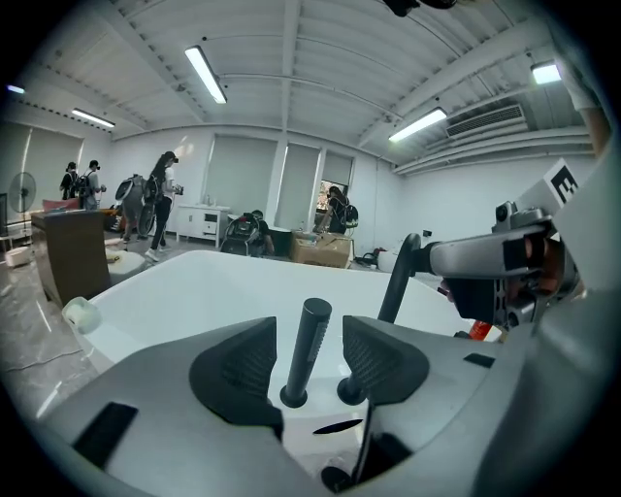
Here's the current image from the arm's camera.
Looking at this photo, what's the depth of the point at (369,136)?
The point at (369,136) appears at a camera distance of 303 centimetres.
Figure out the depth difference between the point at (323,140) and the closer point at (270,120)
The distance from the camera to the point at (323,140) minus the distance to the point at (270,120) comes out to 63 centimetres.
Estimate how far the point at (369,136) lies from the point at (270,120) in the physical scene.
The distance from the point at (270,120) to the point at (369,136) is 261 centimetres.
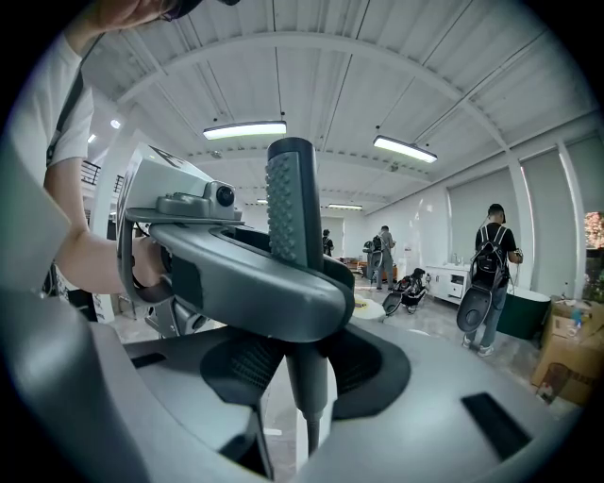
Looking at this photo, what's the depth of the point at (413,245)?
The point at (413,245) appears at a camera distance of 401 centimetres.
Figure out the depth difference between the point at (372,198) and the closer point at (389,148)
The distance from the camera to the point at (372,198) minus the distance to the point at (389,148) comes out to 305 centimetres.
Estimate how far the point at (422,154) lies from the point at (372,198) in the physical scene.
The distance from the point at (372,198) to the point at (422,154) is 321 centimetres.
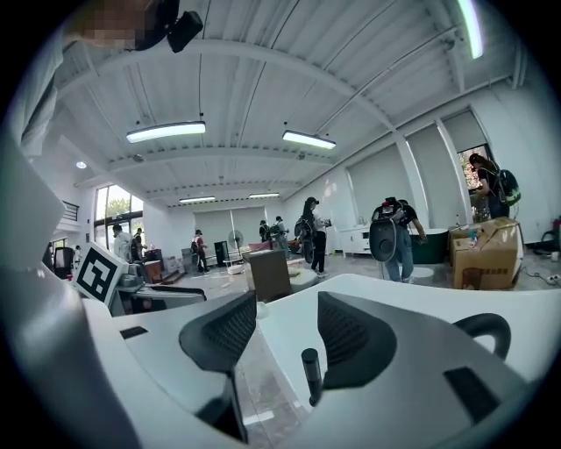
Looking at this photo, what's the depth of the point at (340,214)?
The point at (340,214) appears at a camera distance of 465 centimetres.
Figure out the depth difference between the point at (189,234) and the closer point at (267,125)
The distance from the camera to the point at (189,234) minus the distance to the point at (267,125) comes out to 246 centimetres.
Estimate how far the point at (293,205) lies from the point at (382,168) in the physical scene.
The distance from the point at (382,168) to the point at (293,205) is 376 centimetres.
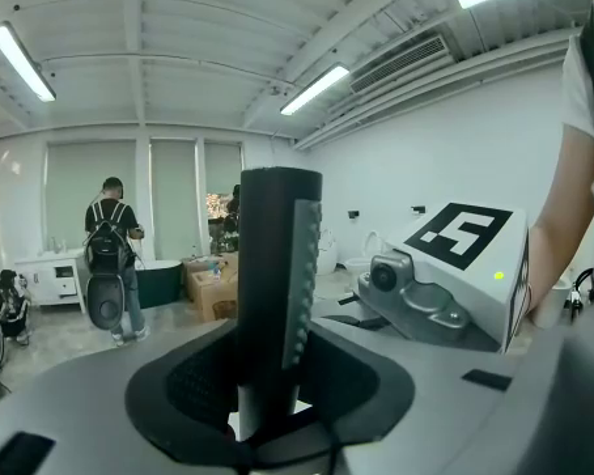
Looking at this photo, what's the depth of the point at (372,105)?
The point at (372,105) appears at a camera distance of 289 centimetres.
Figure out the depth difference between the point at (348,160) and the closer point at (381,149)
The distance from the camera to the point at (348,160) minus the distance to the point at (381,149) comes out to 67 centimetres.
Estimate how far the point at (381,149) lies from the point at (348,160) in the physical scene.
The distance from the point at (348,160) to the point at (381,149) is 83 centimetres.
